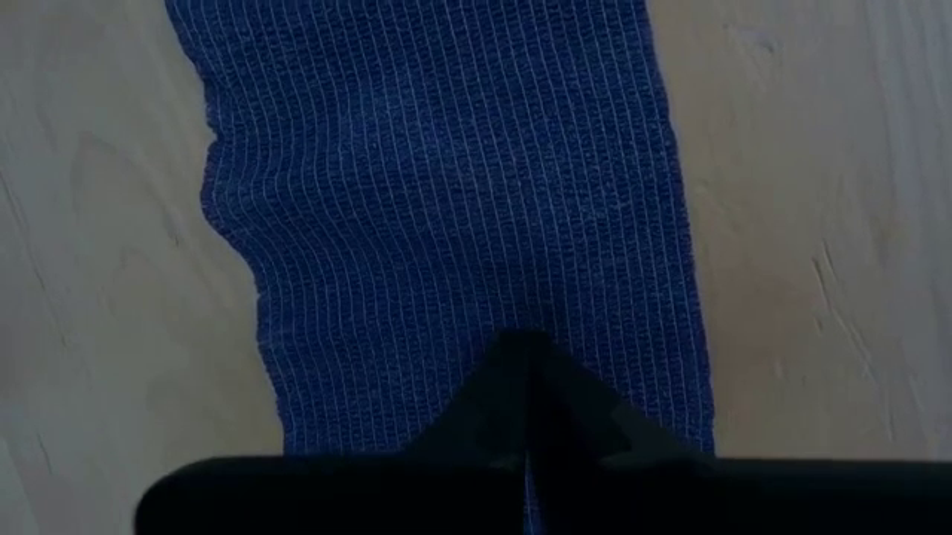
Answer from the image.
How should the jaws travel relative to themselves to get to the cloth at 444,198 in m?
0.018 meters to the left; 0.034 meters up; 0.005 meters forward.
